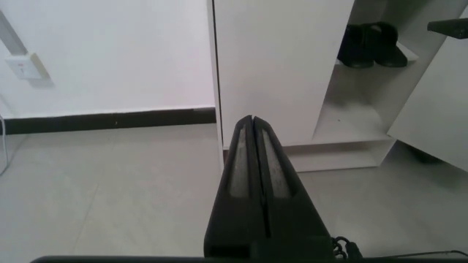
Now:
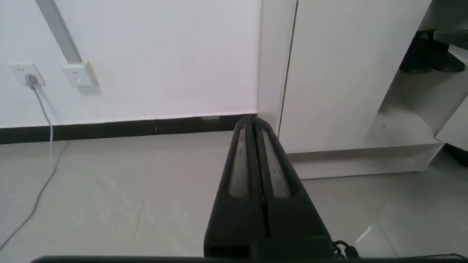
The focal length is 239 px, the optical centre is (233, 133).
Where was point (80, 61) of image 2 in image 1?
[24, 53]
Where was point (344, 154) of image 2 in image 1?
[301, 149]
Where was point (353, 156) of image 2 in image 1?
[309, 151]
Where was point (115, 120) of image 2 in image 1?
[71, 113]
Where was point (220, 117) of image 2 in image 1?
[179, 110]
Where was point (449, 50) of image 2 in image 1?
[397, 44]
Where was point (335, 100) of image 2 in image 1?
[275, 95]
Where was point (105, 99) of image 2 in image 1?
[58, 92]
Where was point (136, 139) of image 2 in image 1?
[95, 133]
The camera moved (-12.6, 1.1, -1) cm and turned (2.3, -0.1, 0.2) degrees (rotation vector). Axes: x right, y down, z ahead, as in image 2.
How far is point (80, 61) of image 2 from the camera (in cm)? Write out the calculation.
In image 1: (24, 53)
Lens distortion: small
Corrected for the turn = (24, 53) rotated by (-2.3, 0.1, -0.2) degrees = (27, 64)
Shift in x = 27 − 80 = -53 px
Pixels from centre = 27 − 233 = -206 px
Depth = (focal length × move right − pixels from centre × move ahead) / shift = (239 × (-12.6) − (-206) × (-1)) / (-53) = (-3011.4 − 206) / (-53) = -3217.4 / (-53) = 60.7 cm
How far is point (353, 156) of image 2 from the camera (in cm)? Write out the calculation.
In image 1: (309, 151)
Lens distortion: small
Corrected for the turn = (309, 151) rotated by (-2.3, 0.1, -0.2) degrees = (310, 160)
Shift in x = 310 − 353 = -43 px
Pixels from centre = 310 − 233 = 77 px
Depth = (focal length × move right − pixels from centre × move ahead) / shift = (239 × (-12.6) − 77 × (-1)) / (-43) = (-3011.4 − (-77)) / (-43) = -2934.4 / (-43) = 68.2 cm
